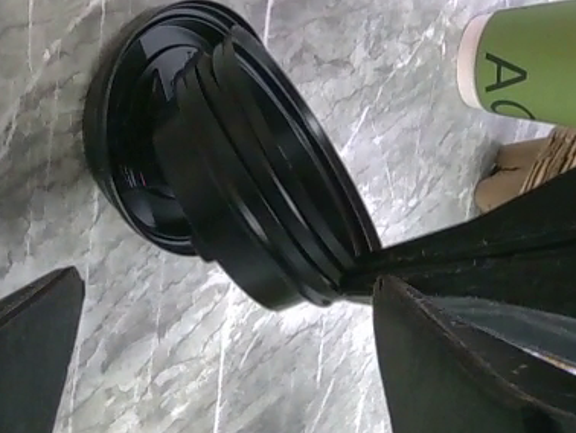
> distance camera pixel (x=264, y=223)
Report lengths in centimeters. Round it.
16
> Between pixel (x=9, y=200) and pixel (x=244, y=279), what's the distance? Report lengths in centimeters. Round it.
8
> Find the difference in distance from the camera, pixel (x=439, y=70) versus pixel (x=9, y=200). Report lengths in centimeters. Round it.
18
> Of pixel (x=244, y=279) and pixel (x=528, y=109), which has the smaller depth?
pixel (x=244, y=279)
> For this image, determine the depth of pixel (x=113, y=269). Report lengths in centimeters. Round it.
22
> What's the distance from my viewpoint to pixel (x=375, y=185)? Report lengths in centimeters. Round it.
35
